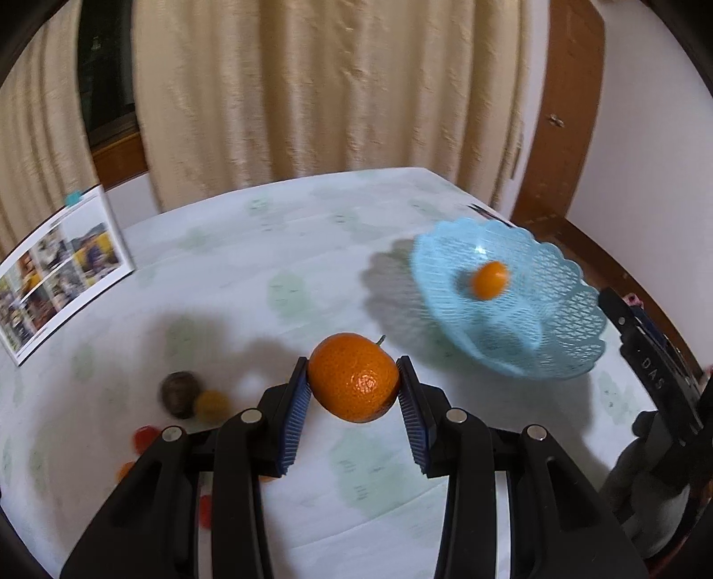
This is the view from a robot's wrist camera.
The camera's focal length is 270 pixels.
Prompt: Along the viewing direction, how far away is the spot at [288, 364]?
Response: Its depth is about 22.0 cm.

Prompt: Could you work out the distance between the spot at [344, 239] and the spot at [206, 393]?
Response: They're about 24.8 cm apart.

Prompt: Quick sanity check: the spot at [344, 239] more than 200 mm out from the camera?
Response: Yes.

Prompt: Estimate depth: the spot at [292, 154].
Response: Depth: 56.5 cm.

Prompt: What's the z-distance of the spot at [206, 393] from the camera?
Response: 17.6 cm, roughly.

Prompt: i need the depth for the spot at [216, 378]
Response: That's 20.5 cm.

